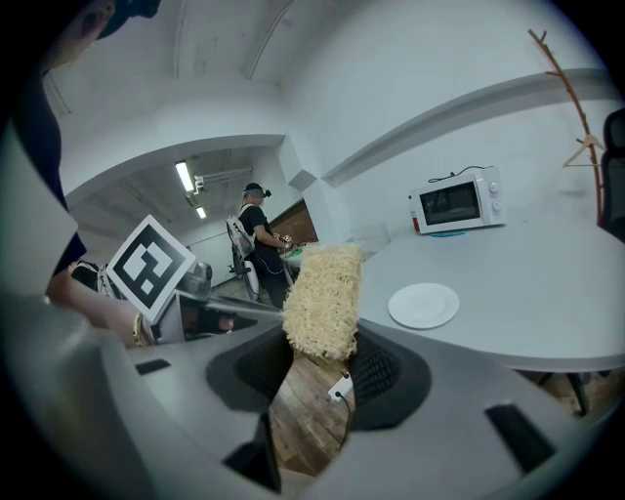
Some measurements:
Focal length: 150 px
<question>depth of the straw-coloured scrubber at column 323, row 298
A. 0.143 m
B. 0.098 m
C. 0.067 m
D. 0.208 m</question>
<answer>B.</answer>
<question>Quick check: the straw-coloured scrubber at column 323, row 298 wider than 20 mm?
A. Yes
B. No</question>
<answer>A.</answer>
